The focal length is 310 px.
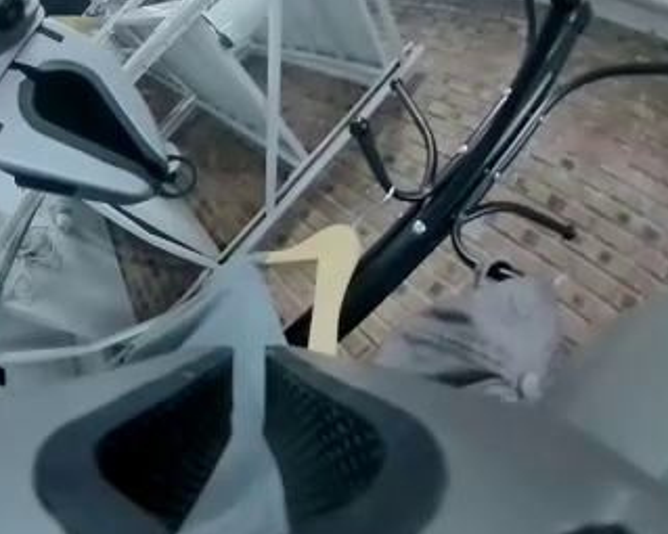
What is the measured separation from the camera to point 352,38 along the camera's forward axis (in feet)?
2.912

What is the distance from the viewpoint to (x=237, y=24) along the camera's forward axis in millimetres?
657

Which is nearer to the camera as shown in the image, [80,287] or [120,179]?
[120,179]

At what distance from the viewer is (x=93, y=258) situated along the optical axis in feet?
3.321

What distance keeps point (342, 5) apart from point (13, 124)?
0.992 meters

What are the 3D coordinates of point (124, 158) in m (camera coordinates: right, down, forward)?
(-0.106, -0.052, 0.131)

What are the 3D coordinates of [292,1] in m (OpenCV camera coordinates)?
(-0.100, -0.914, 0.852)

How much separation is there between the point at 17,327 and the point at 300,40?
1442 mm

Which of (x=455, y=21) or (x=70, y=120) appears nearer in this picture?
(x=70, y=120)

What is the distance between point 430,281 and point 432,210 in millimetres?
519

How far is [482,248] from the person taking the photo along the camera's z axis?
0.809m

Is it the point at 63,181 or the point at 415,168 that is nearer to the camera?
the point at 63,181

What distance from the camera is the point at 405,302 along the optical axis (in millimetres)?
839

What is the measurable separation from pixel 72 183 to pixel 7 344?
945mm

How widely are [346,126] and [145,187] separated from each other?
88.0cm

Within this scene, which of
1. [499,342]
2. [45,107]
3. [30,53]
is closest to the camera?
[30,53]

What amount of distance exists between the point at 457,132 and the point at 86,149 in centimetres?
100.1

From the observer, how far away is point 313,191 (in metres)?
1.032

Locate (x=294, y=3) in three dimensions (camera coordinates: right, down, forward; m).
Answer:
(-0.093, -0.908, 0.858)

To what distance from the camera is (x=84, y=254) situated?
3.172ft

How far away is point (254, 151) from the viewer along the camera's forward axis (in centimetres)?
118.1

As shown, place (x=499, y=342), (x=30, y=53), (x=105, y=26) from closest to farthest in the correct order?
(x=30, y=53)
(x=499, y=342)
(x=105, y=26)

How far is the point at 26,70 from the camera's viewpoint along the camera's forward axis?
8.5 centimetres
